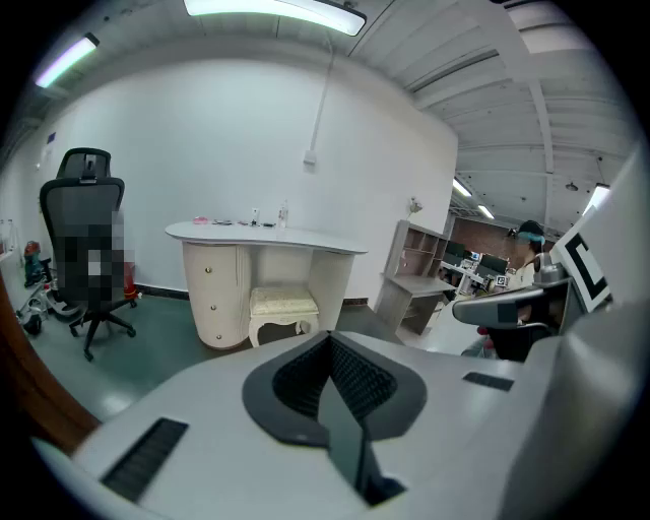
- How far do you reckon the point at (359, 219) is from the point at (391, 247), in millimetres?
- about 493 mm
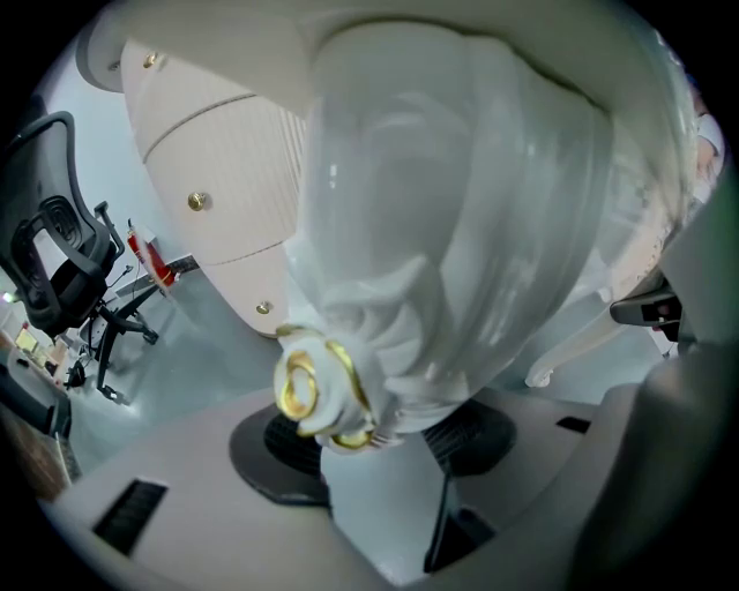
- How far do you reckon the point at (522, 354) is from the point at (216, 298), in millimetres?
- about 1046 mm
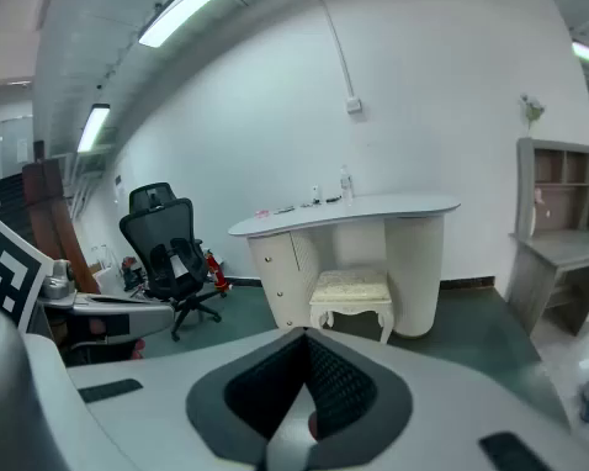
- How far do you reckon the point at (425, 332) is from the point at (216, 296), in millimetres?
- about 1863 mm
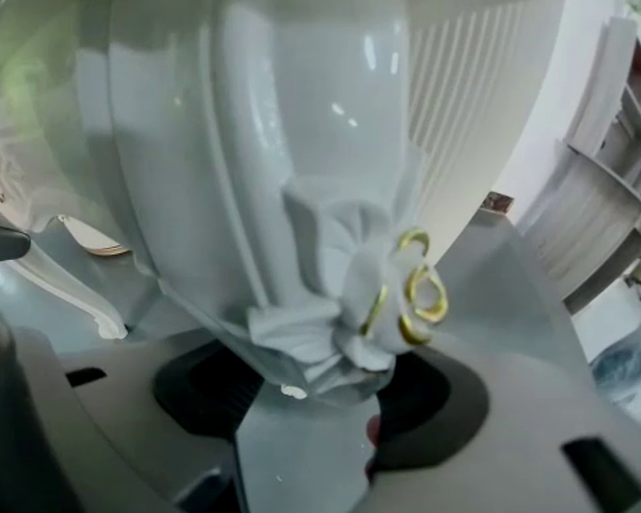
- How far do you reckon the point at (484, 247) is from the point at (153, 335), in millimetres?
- about 833 mm
